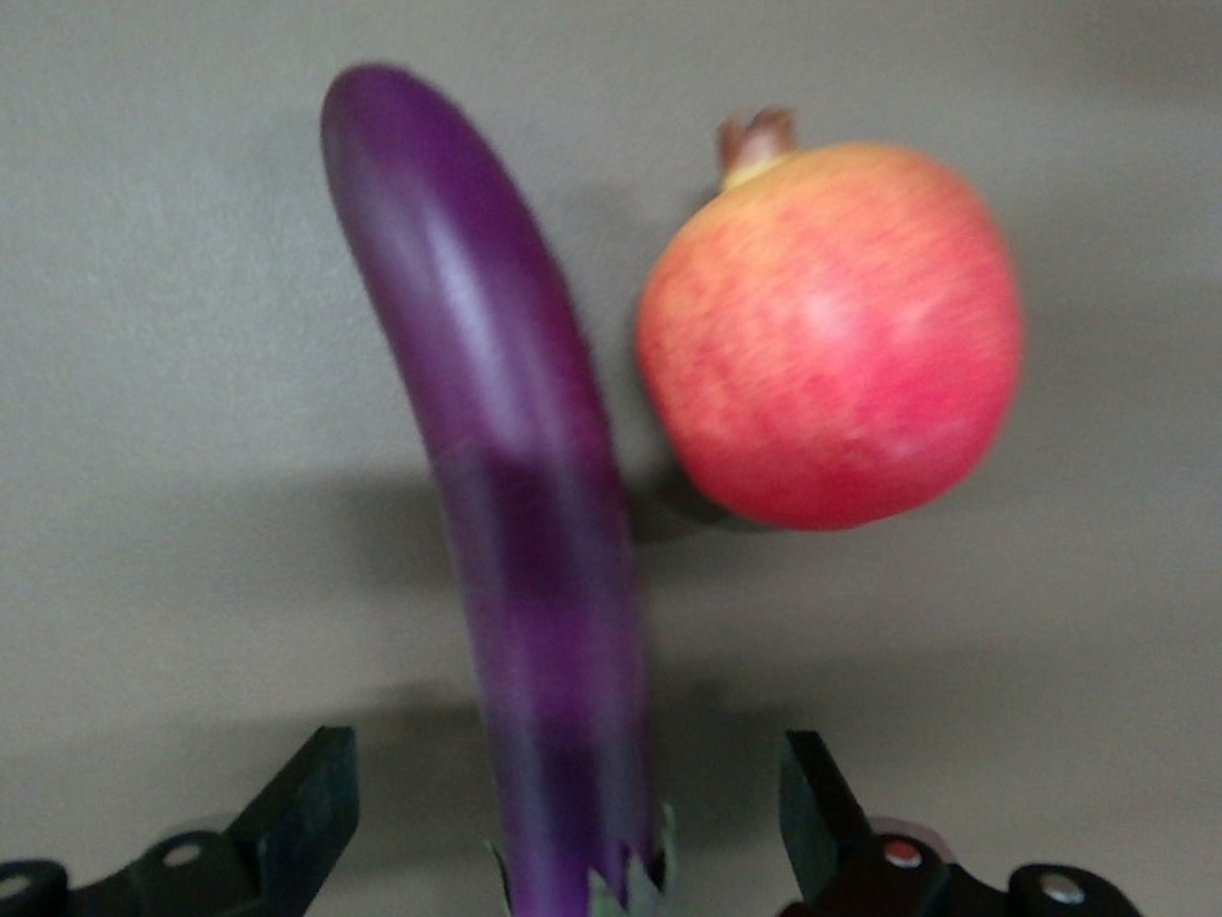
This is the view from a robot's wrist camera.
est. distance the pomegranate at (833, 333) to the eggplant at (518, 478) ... 2.6 inches
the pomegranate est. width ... 3.0 inches
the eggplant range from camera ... 5.9 inches
